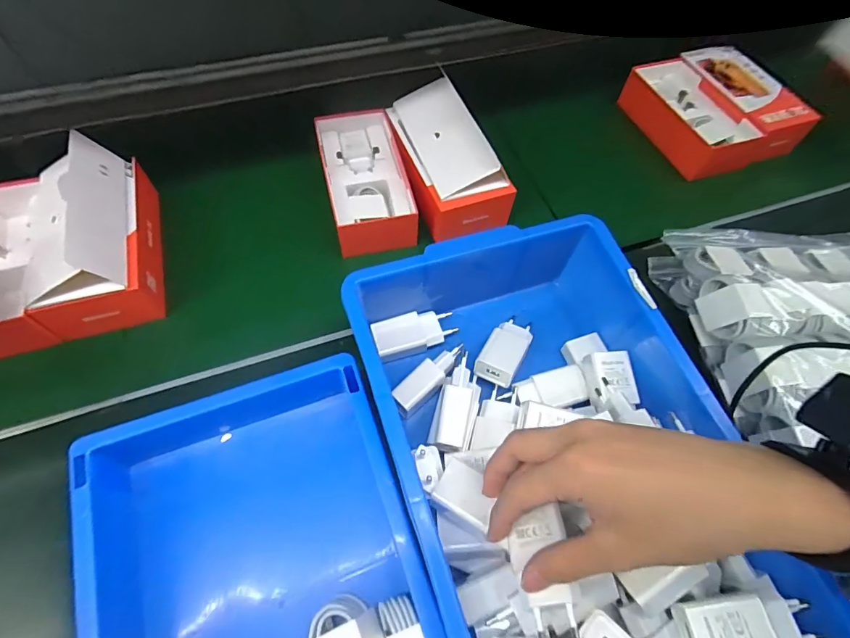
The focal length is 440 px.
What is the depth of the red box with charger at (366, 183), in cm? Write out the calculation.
Edge pixels: (355, 111), (385, 251)
Real span ≈ 17.0 cm
Span in pixels = √((385 - 355)² + (251 - 111)²) = 143 px
Distance from the camera = focal length × real span / span in pixels = 440 × 17.0 / 143 = 52.3 cm
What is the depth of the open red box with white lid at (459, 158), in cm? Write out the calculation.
Edge pixels: (415, 90), (486, 230)
Real span ≈ 18.0 cm
Span in pixels = √((486 - 415)² + (230 - 90)²) = 157 px
Distance from the camera = focal length × real span / span in pixels = 440 × 18.0 / 157 = 50.4 cm
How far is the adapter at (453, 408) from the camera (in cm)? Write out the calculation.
Edge pixels: (466, 352), (456, 451)
Real span ≈ 8.3 cm
Span in pixels = √((466 - 456)² + (451 - 352)²) = 100 px
Distance from the camera = focal length × real span / span in pixels = 440 × 8.3 / 100 = 36.5 cm
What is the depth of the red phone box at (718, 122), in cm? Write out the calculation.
Edge pixels: (617, 100), (820, 118)
Real span ≈ 28.2 cm
Span in pixels = √((820 - 617)² + (118 - 100)²) = 204 px
Distance from the camera = focal length × real span / span in pixels = 440 × 28.2 / 204 = 60.8 cm
